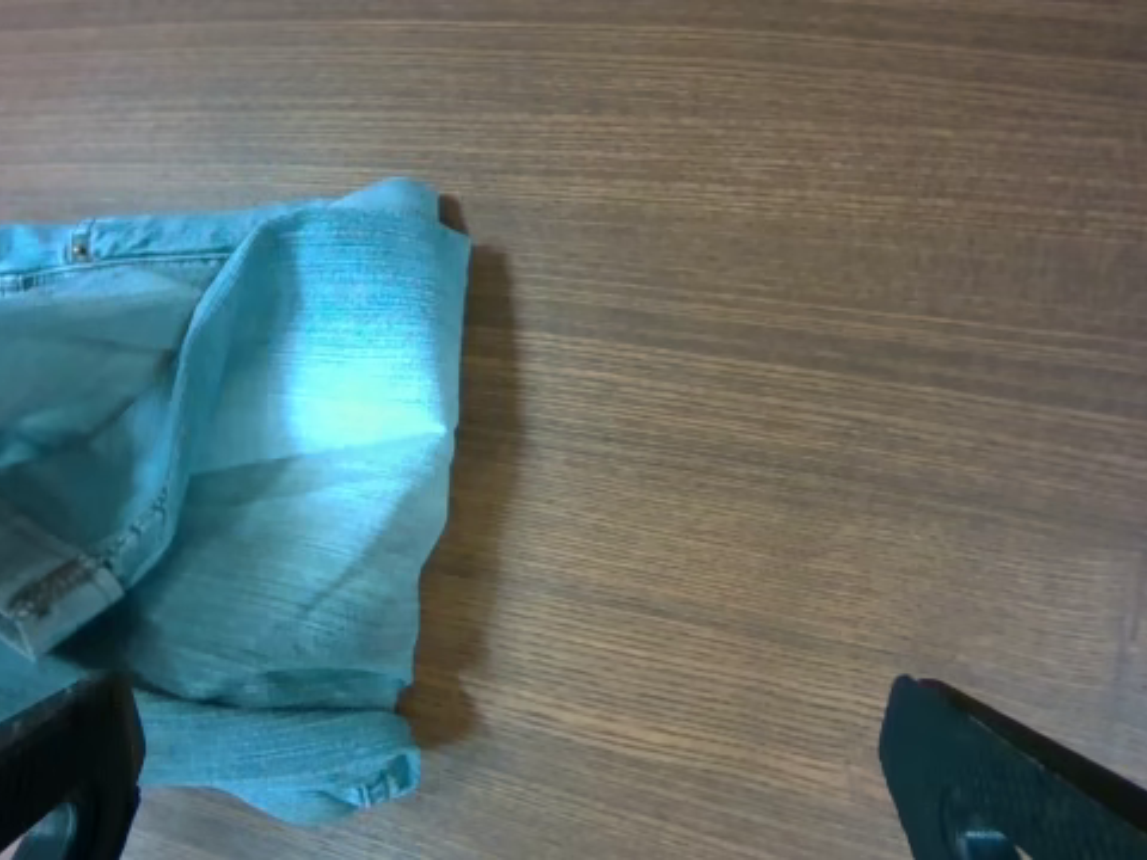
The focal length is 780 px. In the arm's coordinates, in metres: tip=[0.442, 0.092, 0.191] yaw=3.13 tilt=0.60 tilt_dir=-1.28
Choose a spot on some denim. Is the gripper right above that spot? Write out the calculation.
Denim: at (113, 431)
Going straight down, the gripper lands at: (638, 593)
Gap right in the image ≈ -0.194 m
Gap up in the image ≈ 0.059 m
Image right, in the arm's axes = (cos(yaw), sin(yaw)) = (cos(3.13), sin(3.13)) = (-1.000, 0.012)
Image up, in the arm's axes = (-sin(yaw), cos(yaw)) = (-0.012, -1.000)
Move = gap right × image right + gap up × image up = -0.194 × (-1.000, 0.012) + 0.059 × (-0.012, -1.000) = (0.193, -0.061) m
New position = tip + move = (0.442, 0.092) + (0.193, -0.061) = (0.635, 0.031) m
Distance to move = √(0.193² + (-0.061)²) = 0.202 m
Lined up (within 0.02 m)? 0.202 ≥ 0.02, so no
